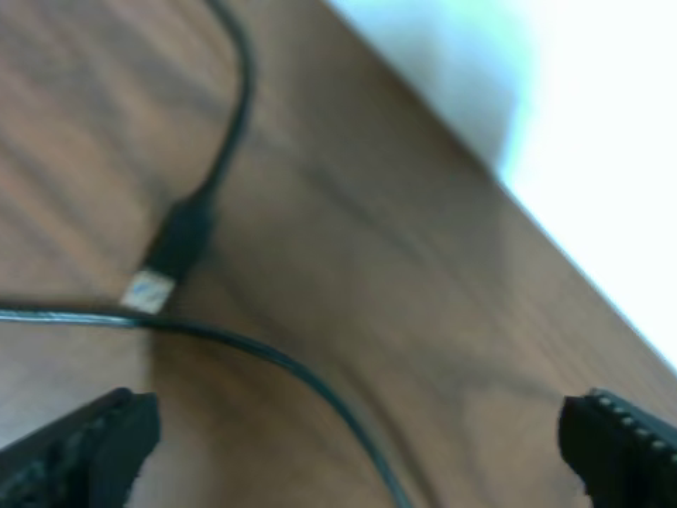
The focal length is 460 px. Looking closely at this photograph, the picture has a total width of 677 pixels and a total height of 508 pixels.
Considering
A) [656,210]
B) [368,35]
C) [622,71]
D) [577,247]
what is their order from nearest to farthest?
1. [622,71]
2. [656,210]
3. [368,35]
4. [577,247]

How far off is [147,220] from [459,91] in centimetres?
14.3

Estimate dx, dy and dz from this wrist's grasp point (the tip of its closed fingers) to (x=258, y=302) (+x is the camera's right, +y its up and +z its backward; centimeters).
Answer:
(-3.5, 1.5, -8.4)

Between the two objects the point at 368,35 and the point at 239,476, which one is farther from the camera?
the point at 368,35

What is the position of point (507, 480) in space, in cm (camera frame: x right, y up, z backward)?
(7.9, -10.6, -20.9)

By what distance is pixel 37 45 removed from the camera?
0.539ft

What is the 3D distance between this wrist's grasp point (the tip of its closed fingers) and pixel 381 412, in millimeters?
102

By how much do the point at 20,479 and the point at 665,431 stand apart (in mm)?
97

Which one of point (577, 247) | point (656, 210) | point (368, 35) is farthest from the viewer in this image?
point (577, 247)

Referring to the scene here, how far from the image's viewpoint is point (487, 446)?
0.681ft

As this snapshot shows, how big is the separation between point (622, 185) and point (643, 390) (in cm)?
13.5

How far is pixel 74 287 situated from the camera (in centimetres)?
15.7

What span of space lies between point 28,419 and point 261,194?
0.108m

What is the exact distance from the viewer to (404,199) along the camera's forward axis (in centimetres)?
21.1

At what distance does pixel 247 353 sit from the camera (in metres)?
0.175

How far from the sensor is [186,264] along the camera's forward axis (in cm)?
17.2

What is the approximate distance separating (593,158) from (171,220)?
0.173 metres

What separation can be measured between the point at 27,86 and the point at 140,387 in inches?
4.33

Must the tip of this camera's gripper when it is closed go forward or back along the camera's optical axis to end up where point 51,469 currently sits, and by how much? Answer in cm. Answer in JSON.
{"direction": "back", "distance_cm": 2.4}

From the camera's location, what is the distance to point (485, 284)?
0.726 ft

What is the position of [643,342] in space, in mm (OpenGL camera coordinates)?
(179, -52, -257)

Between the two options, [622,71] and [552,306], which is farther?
[552,306]

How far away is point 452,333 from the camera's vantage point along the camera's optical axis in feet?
0.688

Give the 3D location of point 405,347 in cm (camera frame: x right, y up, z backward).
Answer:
(2.9, -4.1, -19.9)

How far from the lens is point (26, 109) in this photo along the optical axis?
6.30 inches

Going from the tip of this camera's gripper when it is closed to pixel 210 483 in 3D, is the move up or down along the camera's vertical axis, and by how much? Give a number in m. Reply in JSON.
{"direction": "down", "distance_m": 0.047}
